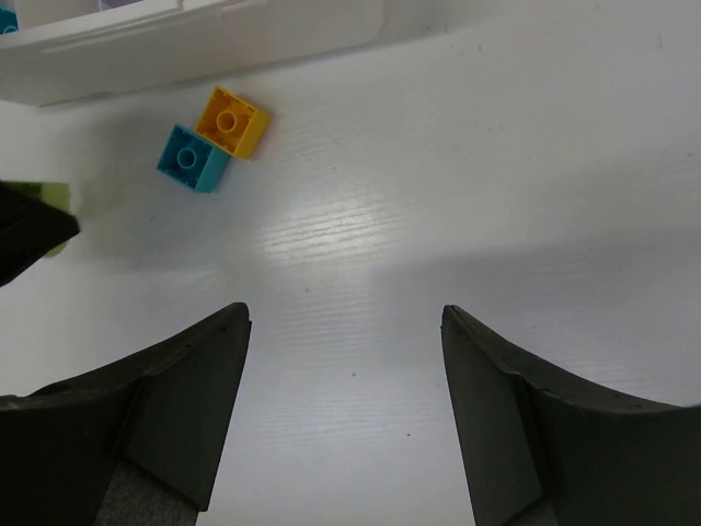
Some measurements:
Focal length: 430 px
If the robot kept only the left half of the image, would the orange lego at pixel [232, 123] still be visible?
yes
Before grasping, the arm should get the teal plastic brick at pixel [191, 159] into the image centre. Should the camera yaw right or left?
left
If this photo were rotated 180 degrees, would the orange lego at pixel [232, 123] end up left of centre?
no
